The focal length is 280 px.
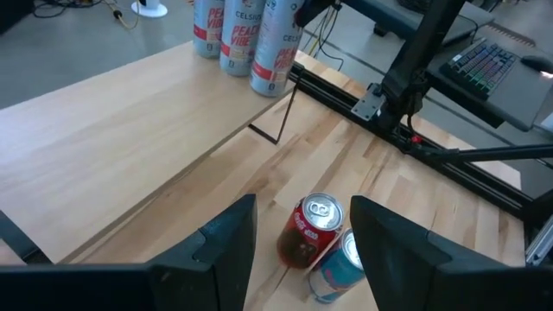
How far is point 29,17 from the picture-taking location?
2.01 metres

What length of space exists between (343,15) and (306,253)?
365.5cm

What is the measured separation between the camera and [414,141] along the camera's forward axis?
25.97 inches

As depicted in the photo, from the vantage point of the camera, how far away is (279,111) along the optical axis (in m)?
0.65

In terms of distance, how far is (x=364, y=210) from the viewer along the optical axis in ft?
0.30

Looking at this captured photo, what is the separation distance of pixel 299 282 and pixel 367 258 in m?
0.35

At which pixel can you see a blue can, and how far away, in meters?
(337, 269), 0.323 meters

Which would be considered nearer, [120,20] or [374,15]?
[374,15]

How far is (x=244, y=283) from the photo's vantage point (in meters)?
0.09

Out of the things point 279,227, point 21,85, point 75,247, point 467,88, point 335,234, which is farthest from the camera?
point 21,85

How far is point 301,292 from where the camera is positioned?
397 mm

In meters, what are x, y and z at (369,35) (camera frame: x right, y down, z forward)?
(1.039, -1.406, 3.197)

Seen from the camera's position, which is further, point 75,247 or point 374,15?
point 374,15

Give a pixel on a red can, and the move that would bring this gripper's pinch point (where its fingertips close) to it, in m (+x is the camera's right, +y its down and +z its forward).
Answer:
(310, 229), offset (0.028, 0.066, 0.225)

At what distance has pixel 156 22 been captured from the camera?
7.777 feet

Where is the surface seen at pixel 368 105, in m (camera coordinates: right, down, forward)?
(0.228, -0.133, 0.711)

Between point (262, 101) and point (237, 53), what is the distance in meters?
0.08

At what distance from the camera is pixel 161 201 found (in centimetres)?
43.7

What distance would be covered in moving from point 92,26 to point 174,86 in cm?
232.8
